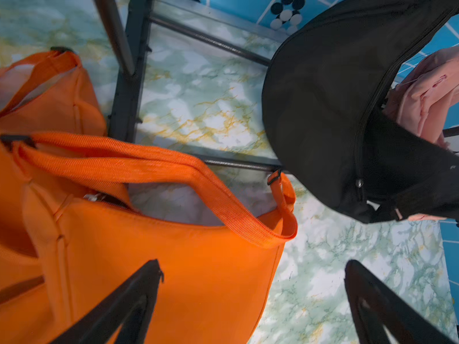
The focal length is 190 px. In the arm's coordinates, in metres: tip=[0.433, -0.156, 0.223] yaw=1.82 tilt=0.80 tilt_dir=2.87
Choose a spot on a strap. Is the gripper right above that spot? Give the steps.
Strap: pixel (118, 161)
Where the gripper would land: (194, 233)
Offset right in the picture ≈ -0.081 m
Offset up in the picture ≈ 0.073 m
Picture right, in the arm's axes = (cos(yaw), sin(yaw)) = (cos(1.82), sin(1.82)) = (-0.247, 0.969)
Picture up, in the arm's axes = (-sin(yaw), cos(yaw)) = (-0.969, -0.247)
Move = offset right · picture right + offset up · picture up = -0.081 · (-0.247, 0.969) + 0.073 · (-0.969, -0.247) = (-0.051, -0.097) m
Goal = tip + move = (0.433, -0.156) + (-0.051, -0.097) = (0.382, -0.253) m
Length of the move = √((-0.051)² + (-0.097)²) = 0.110 m
Lined up (within 0.02 m)? 0.110 ≥ 0.02, so no
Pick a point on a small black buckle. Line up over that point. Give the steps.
Small black buckle: pixel (26, 139)
Where the gripper would land: (194, 233)
Offset right in the picture ≈ -0.146 m
Offset up in the picture ≈ 0.082 m
Picture right, in the arm's axes = (cos(yaw), sin(yaw)) = (cos(1.82), sin(1.82)) = (-0.247, 0.969)
Picture up, in the arm's axes = (-sin(yaw), cos(yaw)) = (-0.969, -0.247)
Move = offset right · picture right + offset up · picture up = -0.146 · (-0.247, 0.969) + 0.082 · (-0.969, -0.247) = (-0.043, -0.162) m
Goal = tip + move = (0.433, -0.156) + (-0.043, -0.162) = (0.390, -0.318) m
Length of the move = √((-0.043)² + (-0.162)²) = 0.168 m
Lined up before moving (within 0.02 m)? 0.168 ≥ 0.02, so no
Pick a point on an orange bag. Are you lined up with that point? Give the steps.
Orange bag: pixel (37, 95)
Where the gripper would land: (194, 233)
Offset right in the picture ≈ -0.171 m
Offset up in the picture ≈ 0.145 m
Picture right, in the arm's axes = (cos(yaw), sin(yaw)) = (cos(1.82), sin(1.82)) = (-0.247, 0.969)
Picture up, in the arm's axes = (-sin(yaw), cos(yaw)) = (-0.969, -0.247)
Move = offset right · picture right + offset up · picture up = -0.171 · (-0.247, 0.969) + 0.145 · (-0.969, -0.247) = (-0.098, -0.202) m
Goal = tip + move = (0.433, -0.156) + (-0.098, -0.202) = (0.335, -0.358) m
Length of the move = √((-0.098)² + (-0.202)²) = 0.225 m
Lined up (within 0.02 m)? 0.225 ≥ 0.02, so no
